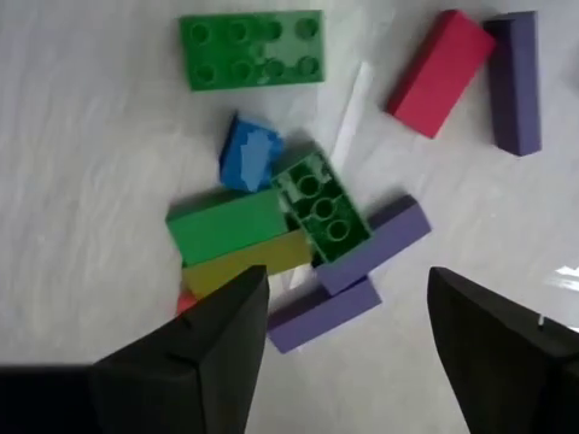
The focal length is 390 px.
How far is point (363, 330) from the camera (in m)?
0.283
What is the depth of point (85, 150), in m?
0.197
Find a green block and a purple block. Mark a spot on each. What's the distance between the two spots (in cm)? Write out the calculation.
Green block: at (251, 50), depth ≈ 17.7 cm
Purple block: at (319, 312), depth ≈ 24.9 cm
Difference across the image ≈ 14.0 cm
Depth difference = 24.9 − 17.7 = 7.2 cm
Total distance = √(difference across the image² + depth difference²) = √(14.0² + 7.2²) = 15.7 cm
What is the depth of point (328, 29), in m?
0.198
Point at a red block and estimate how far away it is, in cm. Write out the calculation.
Pixel: (457, 46)
Opposite edges: (415, 56), (464, 89)
Apparent span = √((464 − 415)² + (89 − 56)²) = 59 px
Real span ≈ 3.2 cm
Depth = focal length × real span ÷ apparent span = 390 × 3.2 ÷ 59 = 21.2 cm
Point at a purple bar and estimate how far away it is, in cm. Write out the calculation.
Pixel: (399, 223)
Opposite edges: (318, 279), (421, 210)
Apparent span = √((421 − 318)² + (279 − 210)²) = 124 px
Real span ≈ 7.5 cm
Depth = focal length × real span ÷ apparent span = 390 × 7.5 ÷ 124 = 23.6 cm
